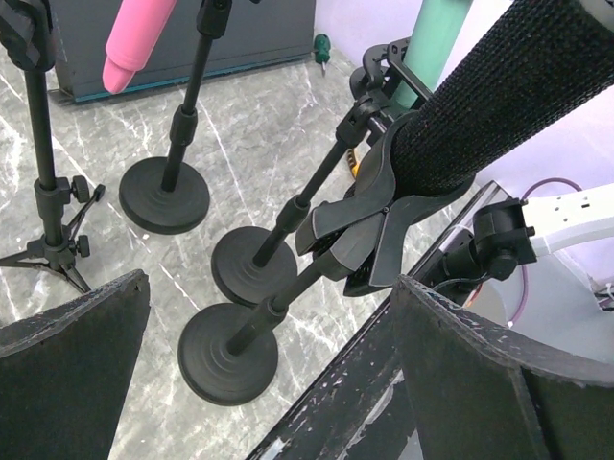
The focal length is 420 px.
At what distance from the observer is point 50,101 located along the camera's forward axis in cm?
51.3

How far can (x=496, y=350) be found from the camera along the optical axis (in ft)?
0.272

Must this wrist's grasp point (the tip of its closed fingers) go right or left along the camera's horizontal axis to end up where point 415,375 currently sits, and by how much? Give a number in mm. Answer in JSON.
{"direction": "right", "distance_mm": 45}

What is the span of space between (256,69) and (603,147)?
0.601 meters

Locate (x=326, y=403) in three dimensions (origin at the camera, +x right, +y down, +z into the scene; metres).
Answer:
(0.022, 0.197, 0.467)

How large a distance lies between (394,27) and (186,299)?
2.198 ft

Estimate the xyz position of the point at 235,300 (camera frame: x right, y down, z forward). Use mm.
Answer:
(-84, 83, 481)

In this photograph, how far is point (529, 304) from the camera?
0.703m

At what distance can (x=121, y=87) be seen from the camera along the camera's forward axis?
34.6 centimetres

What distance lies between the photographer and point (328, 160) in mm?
355

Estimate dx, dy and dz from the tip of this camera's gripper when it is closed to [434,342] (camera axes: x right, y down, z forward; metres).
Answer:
(0.046, 0.010, -0.042)

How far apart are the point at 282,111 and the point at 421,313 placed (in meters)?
0.622

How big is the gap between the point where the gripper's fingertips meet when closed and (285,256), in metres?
0.382

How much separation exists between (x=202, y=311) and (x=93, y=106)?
0.319 metres

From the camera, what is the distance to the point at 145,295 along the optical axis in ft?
0.468

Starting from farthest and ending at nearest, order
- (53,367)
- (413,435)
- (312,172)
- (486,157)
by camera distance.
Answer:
(312,172) → (413,435) → (486,157) → (53,367)

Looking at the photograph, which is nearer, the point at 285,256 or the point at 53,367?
the point at 53,367

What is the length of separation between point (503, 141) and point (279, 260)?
389 mm

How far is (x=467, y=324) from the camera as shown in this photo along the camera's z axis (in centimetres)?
9.9

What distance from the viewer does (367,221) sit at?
19.1 cm

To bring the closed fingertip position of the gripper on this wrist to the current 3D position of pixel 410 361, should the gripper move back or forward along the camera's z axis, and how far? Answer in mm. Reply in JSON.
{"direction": "back", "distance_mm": 22}

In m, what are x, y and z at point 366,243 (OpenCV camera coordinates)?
(0.026, 0.006, 0.189)

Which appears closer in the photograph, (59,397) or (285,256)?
(59,397)

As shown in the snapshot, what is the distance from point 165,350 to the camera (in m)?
0.422

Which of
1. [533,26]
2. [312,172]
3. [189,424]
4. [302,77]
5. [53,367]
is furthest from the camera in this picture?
[302,77]

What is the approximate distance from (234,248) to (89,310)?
0.406 meters
